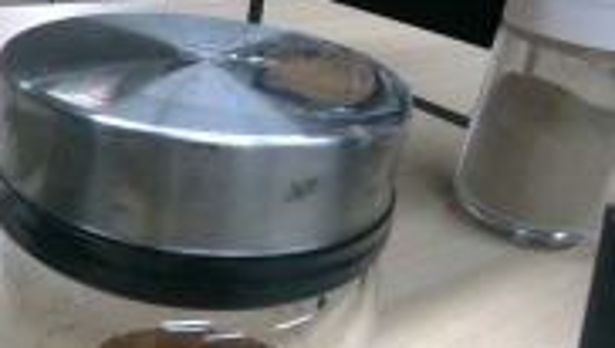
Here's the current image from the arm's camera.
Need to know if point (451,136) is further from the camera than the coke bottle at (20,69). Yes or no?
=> I can't tell, because I don't see any coke bottle.
Are the camera and the shiny metal lid at (190,174) more than 60 mm apart? Yes or no?
=> Yes
From this vantage point, how far off is point (528,163)? Use millimeters.
=> 397 mm
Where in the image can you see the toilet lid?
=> I can't find the toilet lid in this picture.
